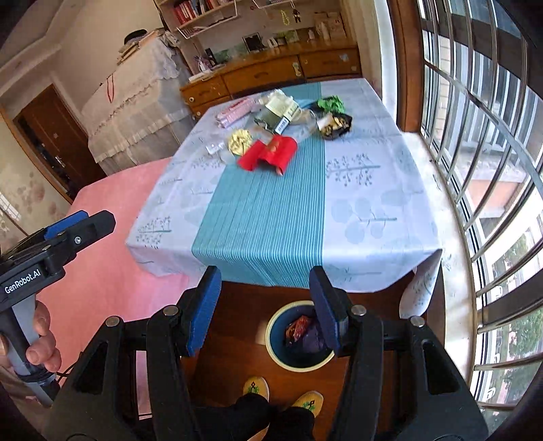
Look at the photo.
Which is at a greater distance from the camera, the red wrapper at pixel (268,154) or the round blue bin at pixel (275,351)?
A) the red wrapper
B) the round blue bin
B
Which is at a greater distance from the camera, pixel (282,315) or pixel (144,344)?
A) pixel (282,315)
B) pixel (144,344)
A
Which is at a greater distance from the camera, pixel (407,234) or pixel (390,92)?
A) pixel (390,92)
B) pixel (407,234)
A
Which is at a greater distance from the camera, pixel (360,357) or pixel (257,151)?
A) pixel (360,357)
B) pixel (257,151)
B
Depth of pixel (185,47) from the viewer?
A) 8.122 m
B) 1.119 m
C) 4.195 m
D) 2.167 m
B
Measure how far the red wrapper at pixel (268,154) and the round blue bin at pixel (275,351) are from each other.
A) 0.330 m
B) 0.606 m
B
How far apart, point to point, are pixel (282,315) and pixel (360,357)?
A) 1.437 m
B) 0.678 m
B
Pixel (390,92) from pixel (144,344), distance?
A) 8.641 m
B) 4.250 m
C) 2.090 m
D) 1.028 m
D
